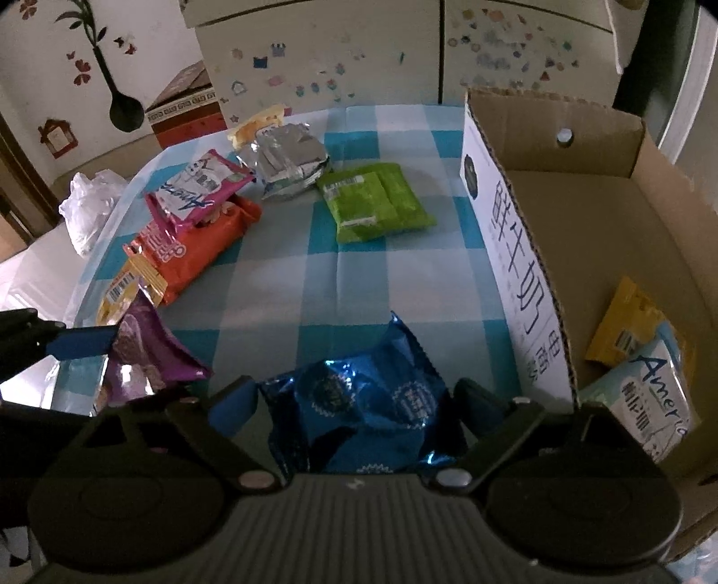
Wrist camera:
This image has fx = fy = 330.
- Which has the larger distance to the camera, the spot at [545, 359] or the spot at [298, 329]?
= spot at [298, 329]
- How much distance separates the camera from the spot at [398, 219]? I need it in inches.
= 9
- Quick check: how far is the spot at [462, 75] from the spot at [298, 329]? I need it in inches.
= 13
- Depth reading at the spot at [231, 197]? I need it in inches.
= 9
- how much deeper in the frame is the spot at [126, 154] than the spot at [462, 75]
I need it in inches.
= 20
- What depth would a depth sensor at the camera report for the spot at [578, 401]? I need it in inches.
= 4
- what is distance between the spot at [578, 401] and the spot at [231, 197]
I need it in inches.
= 10
